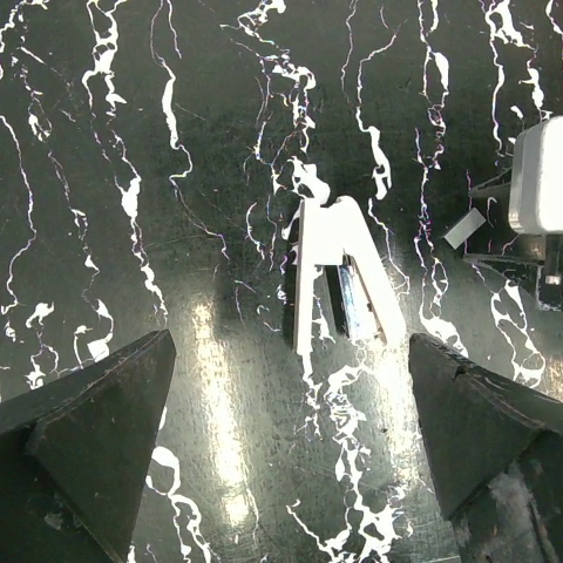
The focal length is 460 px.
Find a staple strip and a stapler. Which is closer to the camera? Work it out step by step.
Staple strip: pixel (465, 230), depth ≈ 33.2 cm
Stapler: pixel (321, 236), depth ≈ 30.1 cm
Compare the depths: 30.1 < 33.2
Closer to the camera: stapler
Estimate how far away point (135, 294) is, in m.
0.321
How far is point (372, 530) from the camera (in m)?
0.339
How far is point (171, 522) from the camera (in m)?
0.328
